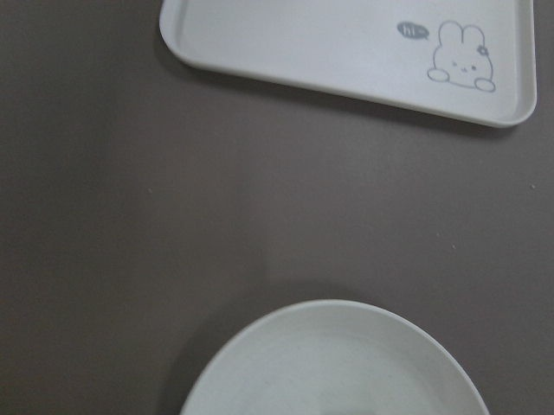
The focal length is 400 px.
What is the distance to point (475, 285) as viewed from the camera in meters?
0.293

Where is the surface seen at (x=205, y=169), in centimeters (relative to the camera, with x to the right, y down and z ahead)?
(-5.2, -3.0, 29.2)

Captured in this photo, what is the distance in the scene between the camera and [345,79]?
1.060 ft

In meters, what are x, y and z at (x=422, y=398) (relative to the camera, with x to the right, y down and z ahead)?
(0.094, 0.122, 0.259)

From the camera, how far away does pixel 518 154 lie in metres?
0.327

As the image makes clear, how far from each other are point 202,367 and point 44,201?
0.154 metres

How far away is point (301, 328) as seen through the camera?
9.91 inches

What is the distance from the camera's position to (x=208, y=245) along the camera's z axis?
278mm

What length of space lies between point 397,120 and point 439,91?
0.046 meters

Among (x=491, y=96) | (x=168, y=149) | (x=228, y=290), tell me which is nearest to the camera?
(x=228, y=290)

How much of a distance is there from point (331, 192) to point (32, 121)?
221 mm

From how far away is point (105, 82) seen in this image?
300 millimetres

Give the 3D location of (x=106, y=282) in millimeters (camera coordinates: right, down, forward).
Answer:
(-112, 48, 264)

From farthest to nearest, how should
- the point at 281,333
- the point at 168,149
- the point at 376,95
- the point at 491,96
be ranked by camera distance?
the point at 491,96
the point at 376,95
the point at 168,149
the point at 281,333

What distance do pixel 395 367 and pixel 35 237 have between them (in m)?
0.251

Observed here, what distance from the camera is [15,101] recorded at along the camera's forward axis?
0.289 meters

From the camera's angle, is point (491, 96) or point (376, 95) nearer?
point (376, 95)

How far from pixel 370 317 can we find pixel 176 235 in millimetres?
139

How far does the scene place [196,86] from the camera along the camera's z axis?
30.8 cm

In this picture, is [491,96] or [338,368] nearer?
[338,368]

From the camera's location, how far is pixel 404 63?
334 millimetres

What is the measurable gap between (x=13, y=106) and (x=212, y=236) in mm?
172
